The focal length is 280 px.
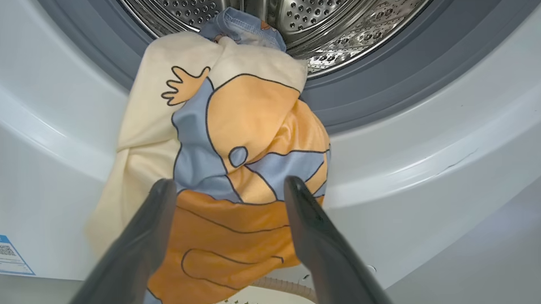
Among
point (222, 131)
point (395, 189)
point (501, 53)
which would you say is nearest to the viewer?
point (222, 131)

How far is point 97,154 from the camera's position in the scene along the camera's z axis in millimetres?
204

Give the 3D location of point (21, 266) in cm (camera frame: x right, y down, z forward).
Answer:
(-28.8, 13.4, 29.2)

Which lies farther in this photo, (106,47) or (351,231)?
(351,231)

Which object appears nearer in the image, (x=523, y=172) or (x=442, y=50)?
(x=442, y=50)

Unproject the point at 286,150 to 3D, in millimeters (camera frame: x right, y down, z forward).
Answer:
(8, -1, 163)

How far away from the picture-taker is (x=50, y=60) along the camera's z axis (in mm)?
150

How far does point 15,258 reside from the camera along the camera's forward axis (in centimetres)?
27.7

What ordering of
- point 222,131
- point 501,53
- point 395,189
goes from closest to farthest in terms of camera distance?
point 222,131 → point 501,53 → point 395,189

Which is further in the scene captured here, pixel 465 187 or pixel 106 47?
pixel 465 187

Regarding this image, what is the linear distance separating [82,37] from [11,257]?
288mm

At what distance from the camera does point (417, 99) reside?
0.22 meters

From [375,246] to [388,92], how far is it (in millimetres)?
205

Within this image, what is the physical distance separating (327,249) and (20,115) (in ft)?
0.69

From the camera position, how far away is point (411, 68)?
21.2cm

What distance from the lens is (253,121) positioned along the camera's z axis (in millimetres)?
157

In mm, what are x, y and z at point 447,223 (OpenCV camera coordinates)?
(187, 77, 323)

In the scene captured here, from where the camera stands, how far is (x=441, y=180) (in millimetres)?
264

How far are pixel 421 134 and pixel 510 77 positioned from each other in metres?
0.07

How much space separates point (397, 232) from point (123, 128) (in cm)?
29.7

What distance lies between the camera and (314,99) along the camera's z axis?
234 mm

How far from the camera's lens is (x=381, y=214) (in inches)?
11.55

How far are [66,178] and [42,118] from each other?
0.05m
